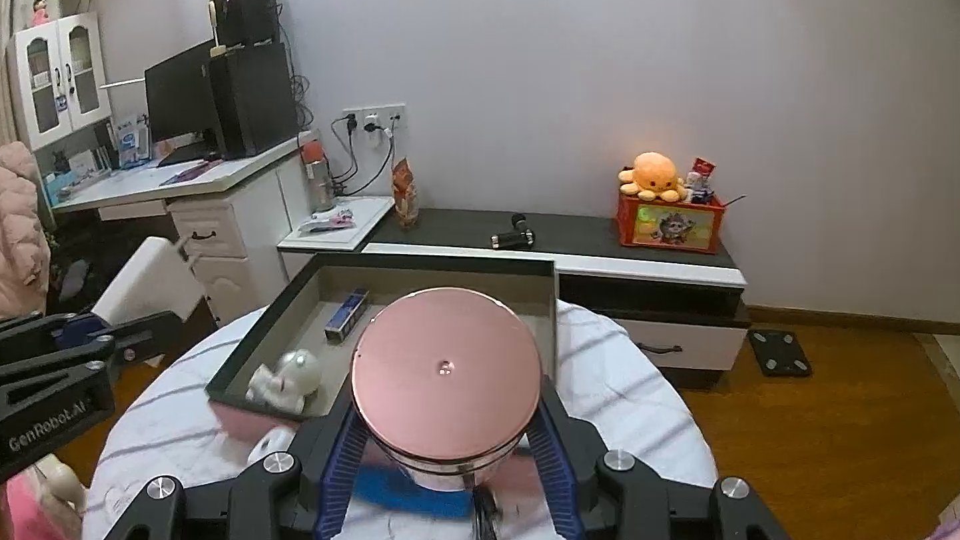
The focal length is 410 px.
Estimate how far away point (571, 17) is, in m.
1.025
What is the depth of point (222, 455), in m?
0.298
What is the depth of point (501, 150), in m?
1.325
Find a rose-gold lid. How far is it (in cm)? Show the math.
Position in the image: (447, 368)
Edge pixels: (351, 373), (540, 373)
Size in pixels = 540 - 351 = 189 px
Real size ≈ 4.6 cm
Distance from the camera = focal length × real size / size in pixels = 410 × 4.6 / 189 = 10.0 cm
